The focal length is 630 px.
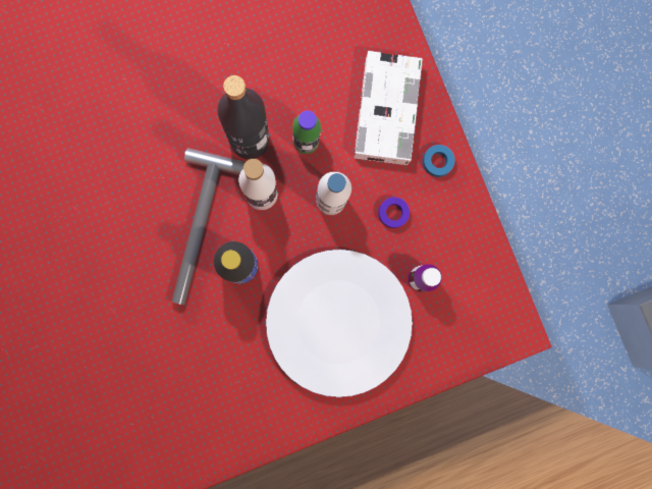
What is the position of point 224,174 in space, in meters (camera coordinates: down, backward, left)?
(-0.131, -1.185, 0.191)

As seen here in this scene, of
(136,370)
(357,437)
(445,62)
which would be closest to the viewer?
(136,370)

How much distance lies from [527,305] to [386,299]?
27.0cm

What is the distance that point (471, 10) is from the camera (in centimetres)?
219.7

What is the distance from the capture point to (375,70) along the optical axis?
1.174 m

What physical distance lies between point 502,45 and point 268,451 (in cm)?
166.2

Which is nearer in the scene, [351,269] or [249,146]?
[249,146]

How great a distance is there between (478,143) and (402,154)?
1.078 meters

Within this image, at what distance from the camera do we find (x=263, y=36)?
1213 millimetres

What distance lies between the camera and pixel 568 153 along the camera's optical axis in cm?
216.7

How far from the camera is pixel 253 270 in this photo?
3.524ft

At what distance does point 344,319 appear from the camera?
1.168 metres

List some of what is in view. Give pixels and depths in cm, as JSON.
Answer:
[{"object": "bottle", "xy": [425, 278], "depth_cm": 108.3}, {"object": "hammer", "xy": [201, 213], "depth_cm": 115.1}]

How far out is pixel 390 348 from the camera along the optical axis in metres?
1.157

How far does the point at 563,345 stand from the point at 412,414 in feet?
2.298

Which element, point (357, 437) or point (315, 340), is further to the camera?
point (357, 437)

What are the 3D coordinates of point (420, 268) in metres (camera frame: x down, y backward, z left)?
(0.042, -1.112, -0.167)

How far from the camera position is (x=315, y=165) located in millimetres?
1195
